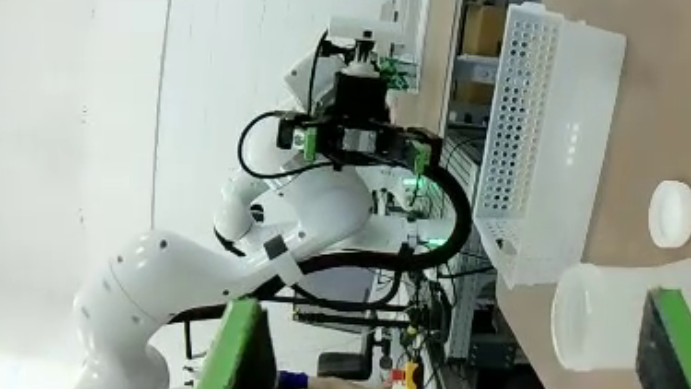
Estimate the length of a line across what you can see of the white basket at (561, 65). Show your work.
Physical size ≈ 27.5 cm
Edge pixels: (522, 283), (568, 21)
Apparent size = √((568 − 522)² + (283 − 21)²) = 266 px
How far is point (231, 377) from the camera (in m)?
0.110
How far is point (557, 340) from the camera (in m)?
0.293
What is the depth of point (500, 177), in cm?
86.1
